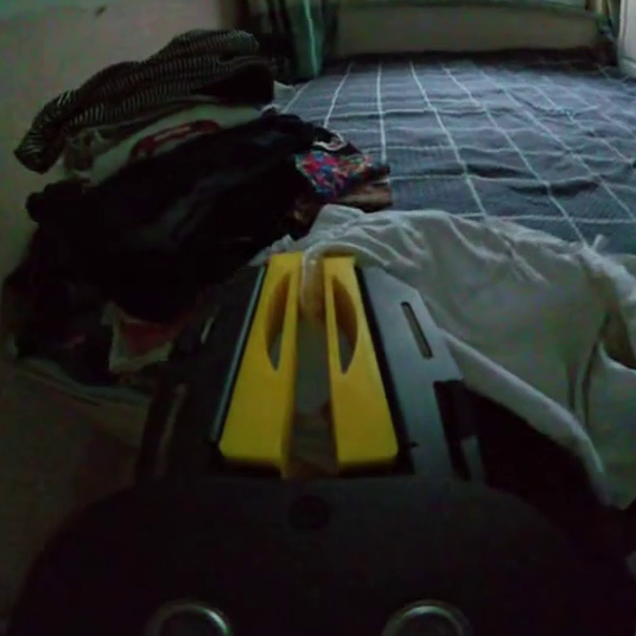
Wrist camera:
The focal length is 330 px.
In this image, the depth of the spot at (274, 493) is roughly 0.06 metres.
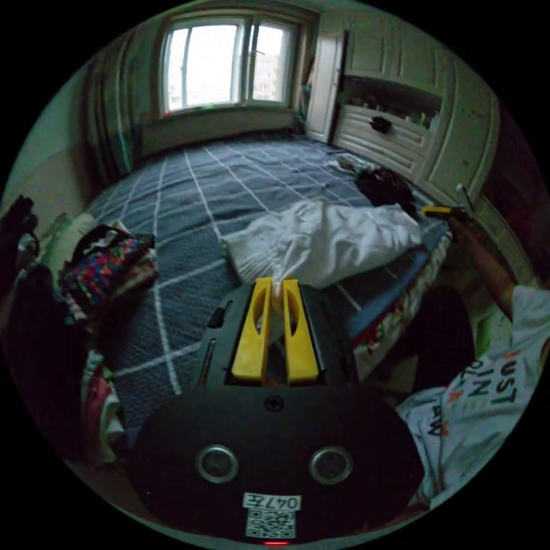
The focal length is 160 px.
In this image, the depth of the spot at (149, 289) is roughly 0.32 metres.
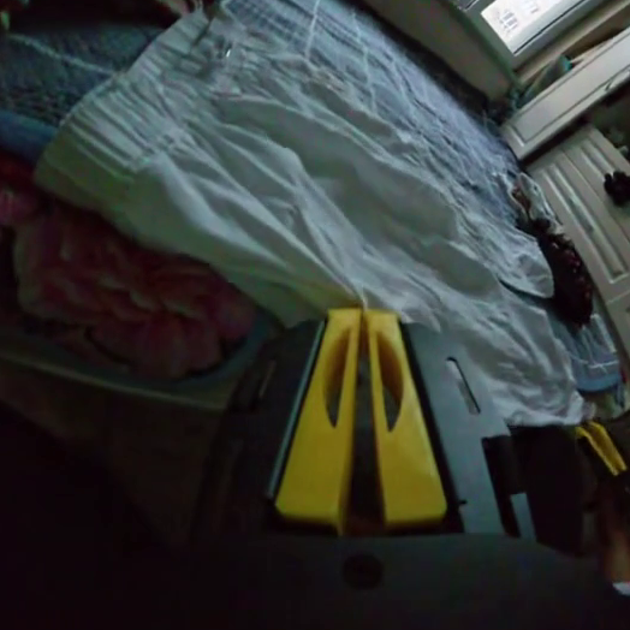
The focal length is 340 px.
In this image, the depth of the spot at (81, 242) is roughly 0.19 metres.
